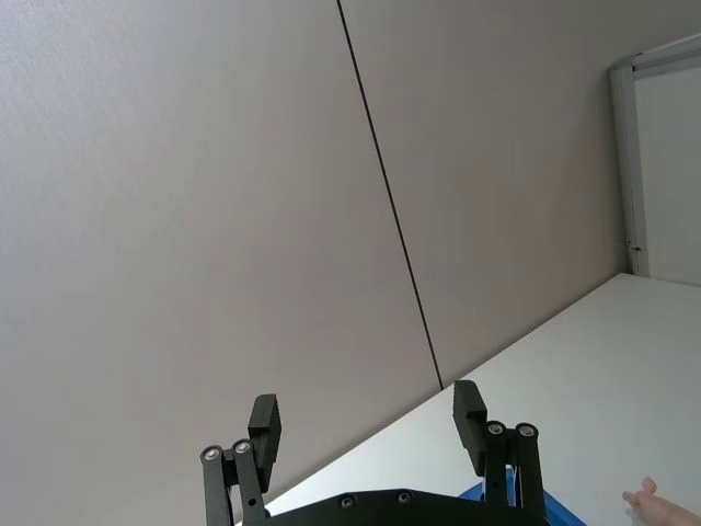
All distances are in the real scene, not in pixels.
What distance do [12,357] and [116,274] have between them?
11.1 cm

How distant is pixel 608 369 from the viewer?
22.25 inches

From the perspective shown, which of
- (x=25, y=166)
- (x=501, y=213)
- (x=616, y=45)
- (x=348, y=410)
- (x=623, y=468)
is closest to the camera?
(x=25, y=166)

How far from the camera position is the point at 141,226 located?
41.5 cm

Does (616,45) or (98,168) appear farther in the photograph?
(616,45)

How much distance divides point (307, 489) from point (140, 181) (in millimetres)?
400

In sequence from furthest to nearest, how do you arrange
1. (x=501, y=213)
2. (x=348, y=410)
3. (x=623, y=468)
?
(x=501, y=213) → (x=348, y=410) → (x=623, y=468)

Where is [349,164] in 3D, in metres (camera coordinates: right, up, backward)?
(-0.003, 0.107, -0.504)

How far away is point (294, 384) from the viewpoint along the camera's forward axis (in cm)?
51.6

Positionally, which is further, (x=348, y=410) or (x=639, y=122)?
(x=639, y=122)

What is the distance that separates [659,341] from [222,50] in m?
0.656

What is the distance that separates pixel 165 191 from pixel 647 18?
0.781m

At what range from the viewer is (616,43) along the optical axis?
669mm

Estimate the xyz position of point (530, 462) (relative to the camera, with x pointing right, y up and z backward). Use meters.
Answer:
(0.061, -0.071, -0.147)

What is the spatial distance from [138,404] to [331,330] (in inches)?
8.71

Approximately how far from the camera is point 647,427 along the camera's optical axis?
1.535ft

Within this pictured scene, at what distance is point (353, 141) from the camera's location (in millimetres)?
501

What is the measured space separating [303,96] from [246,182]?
0.112 meters

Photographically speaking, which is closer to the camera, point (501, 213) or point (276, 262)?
point (276, 262)

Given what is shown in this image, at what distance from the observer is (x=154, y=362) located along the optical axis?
439 millimetres

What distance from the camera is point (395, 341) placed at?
0.573m

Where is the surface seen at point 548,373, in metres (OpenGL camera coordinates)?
(0.269, -0.160, -0.590)

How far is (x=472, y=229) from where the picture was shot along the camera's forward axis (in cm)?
60.1
